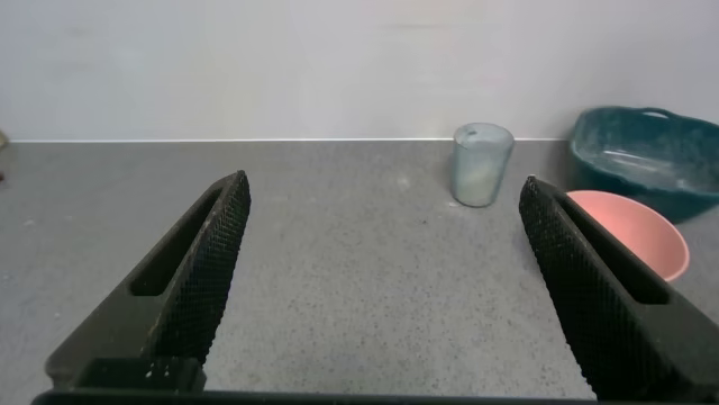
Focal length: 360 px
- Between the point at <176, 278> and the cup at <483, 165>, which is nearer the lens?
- the point at <176, 278>
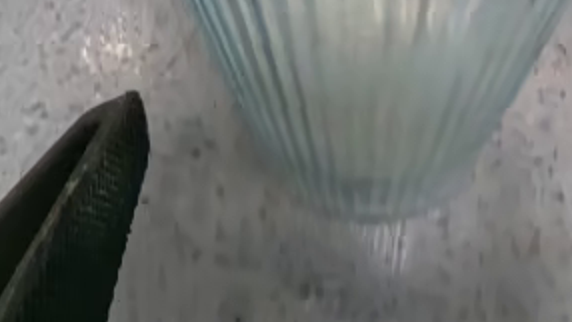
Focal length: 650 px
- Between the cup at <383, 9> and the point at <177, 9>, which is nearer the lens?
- the cup at <383, 9>
